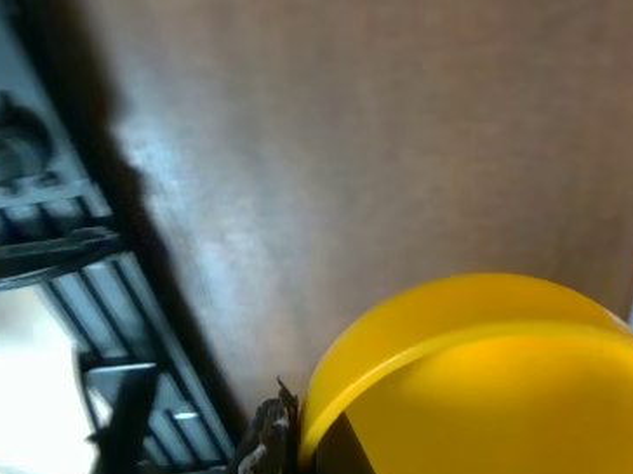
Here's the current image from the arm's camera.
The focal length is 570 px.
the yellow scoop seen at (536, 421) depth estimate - 0.113 meters.
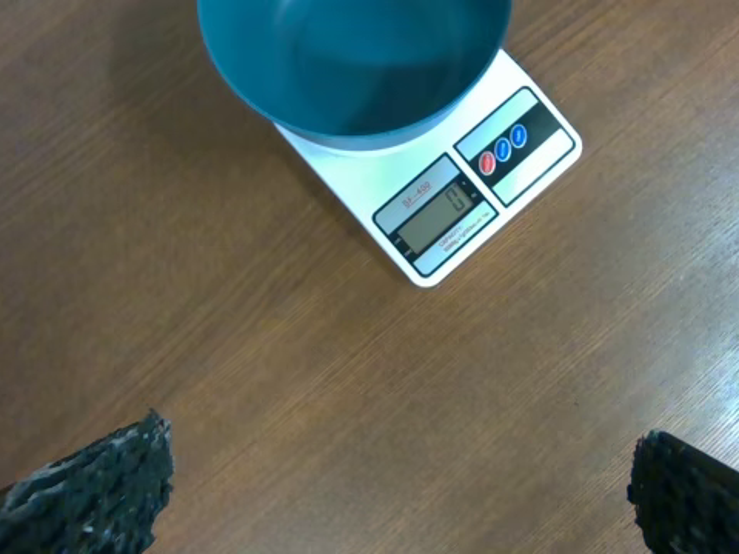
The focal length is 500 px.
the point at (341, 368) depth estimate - 0.345 meters.
